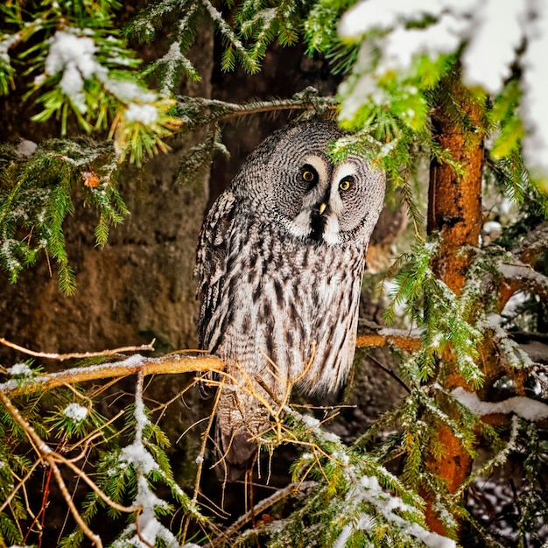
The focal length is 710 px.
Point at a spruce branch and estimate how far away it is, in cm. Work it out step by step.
Pixel: (230, 109)
Endpoints: (174, 111), (335, 101)
Size in the image = √((335 - 174)² + (111 - 101)²) = 161 px
Actual size ≈ 28.6 cm
Distance from the camera = focal length × actual size / size in the image = 710 × 28.6 / 161 = 126.1 cm
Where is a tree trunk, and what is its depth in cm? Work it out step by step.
Pixel: (454, 238)
Endpoints: (444, 532), (458, 77)
Size in the image = √((458 - 444)² + (532 - 77)²) = 455 px
Actual size ≈ 78.3 cm
Distance from the camera = focal length × actual size / size in the image = 710 × 78.3 / 455 = 122.2 cm
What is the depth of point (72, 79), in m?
0.723
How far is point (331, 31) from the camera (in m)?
0.792
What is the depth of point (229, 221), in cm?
130.7
